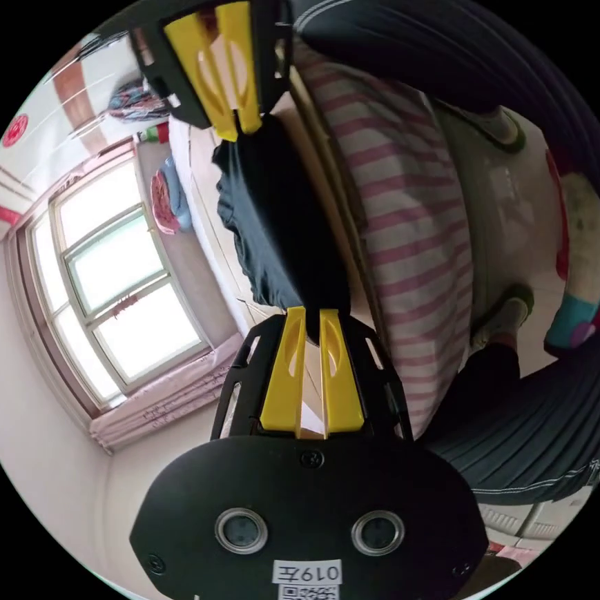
Out of pixel column 175, row 262 and pixel column 245, row 297, which one is the farther away?
1) pixel column 245, row 297
2) pixel column 175, row 262
=> 2
Estimate depth: pixel column 179, row 448.
1) 571 centimetres
2) 162 centimetres
3) 304 centimetres
4) 1074 centimetres
=> 3
What's the distance to pixel column 148, row 212 from the camera position?
1) 354 centimetres
2) 2626 centimetres
3) 691 centimetres
4) 1347 centimetres
=> 1
what is distance between pixel column 177, row 415 and pixel column 136, row 345
1) 350 centimetres
2) 588 centimetres
3) 209 centimetres
=> 3
Judging from the image, how far is pixel column 148, row 212 from pixel column 179, row 448?
1) 120 centimetres
2) 545 centimetres
3) 256 centimetres
4) 57 centimetres
=> 2
How much distance separates the camera from pixel column 136, row 345?
1) 390 centimetres
2) 257 centimetres
=> 1
Compute the depth of pixel column 231, row 329 in camera coordinates.
1) 221 centimetres
2) 105 centimetres
3) 467 centimetres
=> 3
